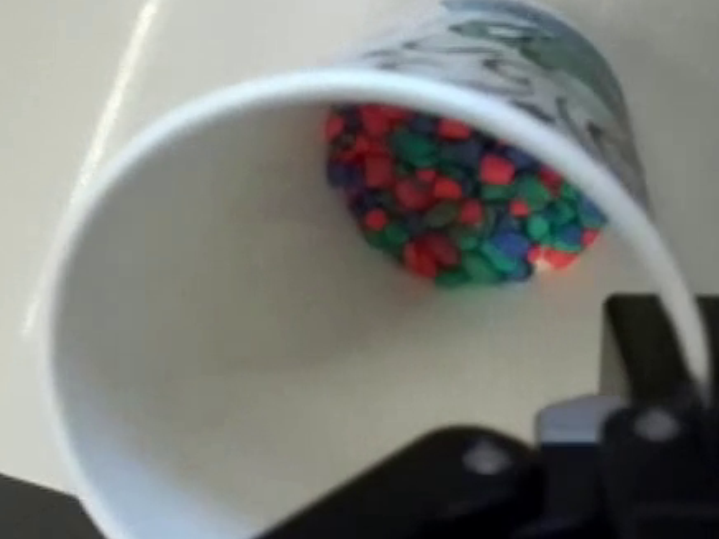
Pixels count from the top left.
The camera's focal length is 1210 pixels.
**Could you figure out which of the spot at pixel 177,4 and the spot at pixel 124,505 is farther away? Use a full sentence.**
Of the spot at pixel 177,4 and the spot at pixel 124,505, the more remote from the camera is the spot at pixel 177,4.

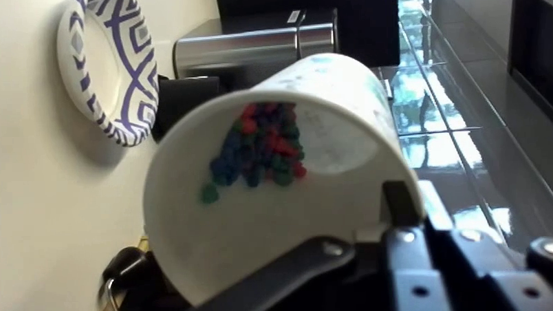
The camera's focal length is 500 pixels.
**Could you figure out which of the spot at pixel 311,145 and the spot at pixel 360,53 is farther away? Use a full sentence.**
Of the spot at pixel 311,145 and the spot at pixel 360,53, the more remote from the camera is the spot at pixel 360,53.

